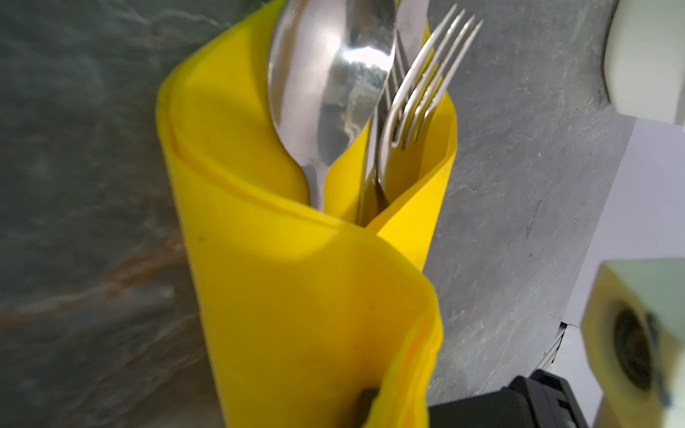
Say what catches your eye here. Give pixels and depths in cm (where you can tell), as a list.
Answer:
- fork [427,76]: 11.1 cm
- knife [418,1]: 9.9 cm
- spoon [334,60]: 7.9 cm
- napkin [300,314]

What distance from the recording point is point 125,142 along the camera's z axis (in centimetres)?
6.6

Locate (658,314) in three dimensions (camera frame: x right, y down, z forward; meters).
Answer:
(0.064, 0.019, 0.057)

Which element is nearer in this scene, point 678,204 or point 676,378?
point 676,378

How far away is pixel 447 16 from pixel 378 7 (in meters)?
0.04

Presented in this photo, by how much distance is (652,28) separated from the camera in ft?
0.67

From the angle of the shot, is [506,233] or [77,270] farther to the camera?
[506,233]

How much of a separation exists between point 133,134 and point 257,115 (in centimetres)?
2.4

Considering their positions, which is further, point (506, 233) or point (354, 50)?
point (506, 233)

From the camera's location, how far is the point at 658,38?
201 millimetres

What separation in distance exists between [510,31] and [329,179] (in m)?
0.12

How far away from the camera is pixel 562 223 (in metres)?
0.31

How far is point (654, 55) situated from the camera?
0.21 m

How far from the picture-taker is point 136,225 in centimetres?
7.1

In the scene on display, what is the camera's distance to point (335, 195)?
97 mm

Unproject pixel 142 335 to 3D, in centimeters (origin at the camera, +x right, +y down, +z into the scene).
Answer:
(-4.6, 2.7, 7.8)

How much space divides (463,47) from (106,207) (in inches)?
4.88

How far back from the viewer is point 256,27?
72 mm
